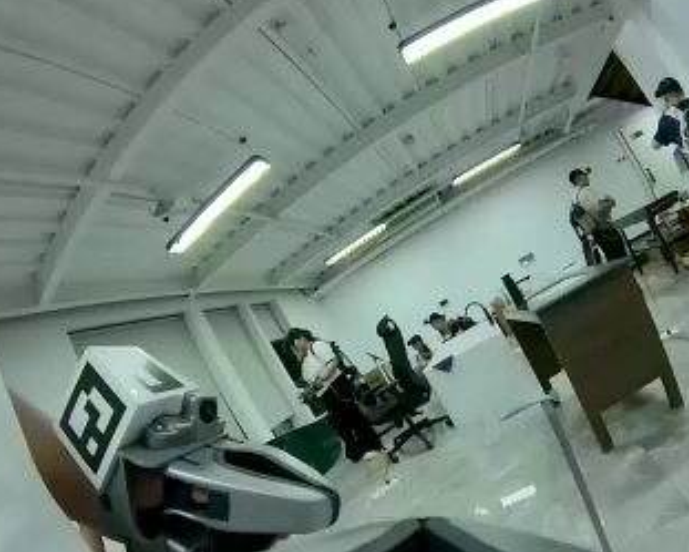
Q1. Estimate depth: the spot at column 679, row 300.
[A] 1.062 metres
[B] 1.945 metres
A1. B

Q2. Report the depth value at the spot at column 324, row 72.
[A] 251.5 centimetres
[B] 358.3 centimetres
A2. A

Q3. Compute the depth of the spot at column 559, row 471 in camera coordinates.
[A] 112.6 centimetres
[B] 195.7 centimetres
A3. A

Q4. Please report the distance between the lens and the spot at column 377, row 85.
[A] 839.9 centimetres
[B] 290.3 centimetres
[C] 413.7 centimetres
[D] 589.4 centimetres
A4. B

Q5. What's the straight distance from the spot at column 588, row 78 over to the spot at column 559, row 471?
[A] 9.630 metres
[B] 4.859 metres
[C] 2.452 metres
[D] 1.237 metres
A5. B

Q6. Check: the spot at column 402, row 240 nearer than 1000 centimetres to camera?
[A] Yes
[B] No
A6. A

